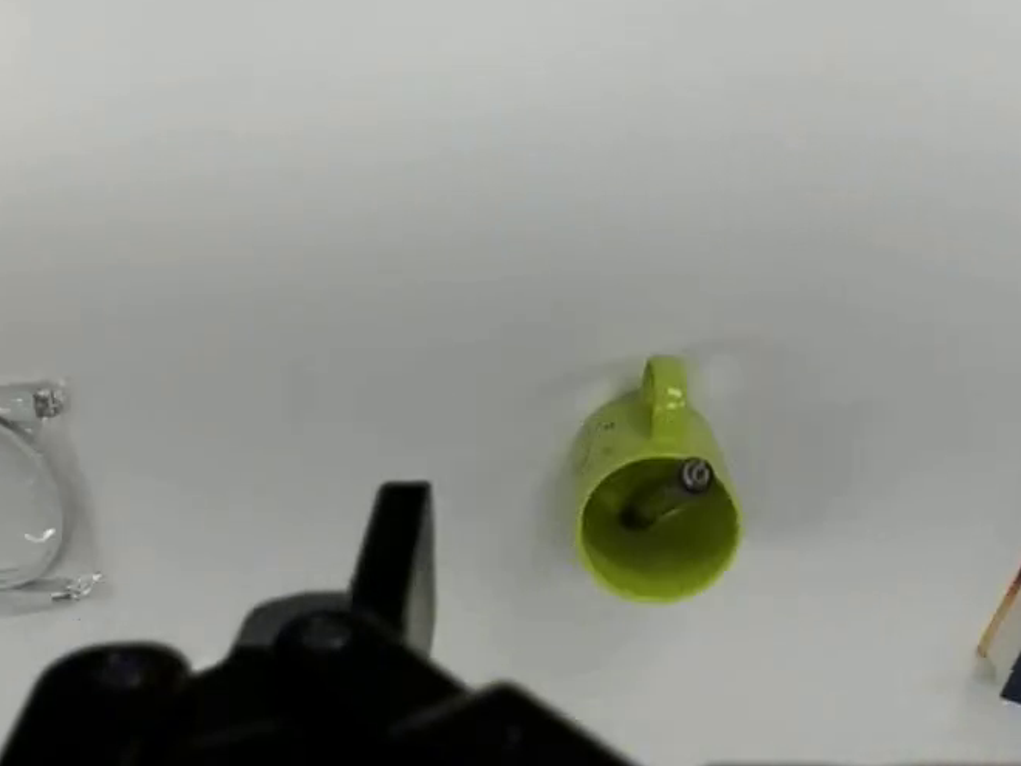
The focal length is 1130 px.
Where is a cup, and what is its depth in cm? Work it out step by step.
Pixel: (673, 557)
Endpoints: (614, 398), (681, 600)
Size in pixels = √((681 - 614)² + (600 - 398)²) = 213 px
True size ≈ 11.6 cm
Distance = focal length · true size / size in pixels = 1130 · 11.6 / 213 = 61.5 cm
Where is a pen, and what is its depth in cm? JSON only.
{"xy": [693, 477], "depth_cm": 54.8}
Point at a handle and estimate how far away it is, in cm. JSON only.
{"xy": [669, 393], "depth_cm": 58.2}
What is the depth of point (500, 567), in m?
0.694
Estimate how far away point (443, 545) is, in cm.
68.9
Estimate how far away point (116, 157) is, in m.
0.613
